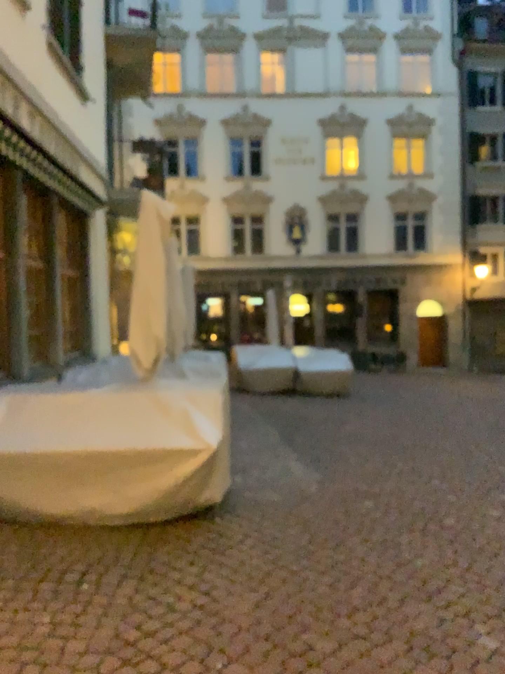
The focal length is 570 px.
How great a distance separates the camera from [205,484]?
396 centimetres

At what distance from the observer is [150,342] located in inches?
173

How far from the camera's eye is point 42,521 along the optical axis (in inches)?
152

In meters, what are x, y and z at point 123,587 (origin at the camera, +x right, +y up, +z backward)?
(-0.68, -1.36, -3.01)

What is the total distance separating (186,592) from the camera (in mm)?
2969

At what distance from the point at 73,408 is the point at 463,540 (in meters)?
2.86

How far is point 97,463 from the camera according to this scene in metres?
3.83

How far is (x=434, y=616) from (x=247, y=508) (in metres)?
1.75

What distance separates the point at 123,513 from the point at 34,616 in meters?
1.14

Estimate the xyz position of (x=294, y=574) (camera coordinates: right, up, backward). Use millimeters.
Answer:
(246, -1393, -3248)

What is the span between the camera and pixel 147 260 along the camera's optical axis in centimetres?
434

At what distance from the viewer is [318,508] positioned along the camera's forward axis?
440cm

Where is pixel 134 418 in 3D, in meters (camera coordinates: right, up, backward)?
(-0.82, -0.63, -4.00)

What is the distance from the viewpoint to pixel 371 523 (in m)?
4.13

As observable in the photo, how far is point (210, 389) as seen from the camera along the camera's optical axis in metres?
4.27

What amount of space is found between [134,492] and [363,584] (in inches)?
62.3
